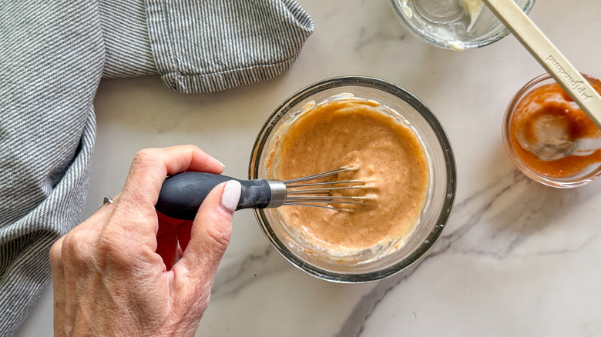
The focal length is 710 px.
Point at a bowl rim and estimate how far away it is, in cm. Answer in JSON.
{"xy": [430, 122], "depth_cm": 47.6}
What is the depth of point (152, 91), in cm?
54.4
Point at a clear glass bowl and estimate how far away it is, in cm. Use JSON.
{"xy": [431, 206], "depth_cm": 50.5}
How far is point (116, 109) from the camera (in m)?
0.544
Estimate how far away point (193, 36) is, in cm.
52.1
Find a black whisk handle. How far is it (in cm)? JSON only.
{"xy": [199, 186], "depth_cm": 41.2}
